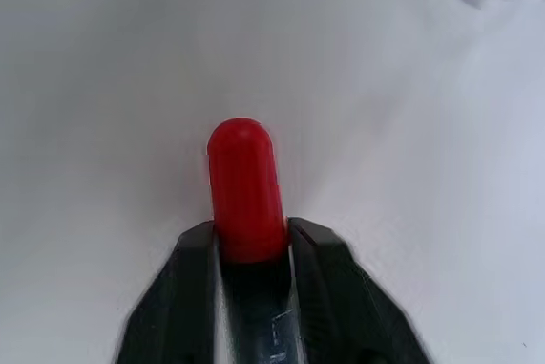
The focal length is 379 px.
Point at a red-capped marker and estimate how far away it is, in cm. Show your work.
Location: (244, 187)
Endpoints: (236, 119), (254, 262)
Size in pixels = √((254 - 236)² + (262 - 119)²) = 144 px
Actual size ≈ 3.3 cm
Depth = focal length × actual size / size in pixels = 379 × 3.3 / 144 = 8.7 cm
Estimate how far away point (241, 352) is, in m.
0.09
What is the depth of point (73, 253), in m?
0.10
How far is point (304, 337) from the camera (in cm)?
7.6
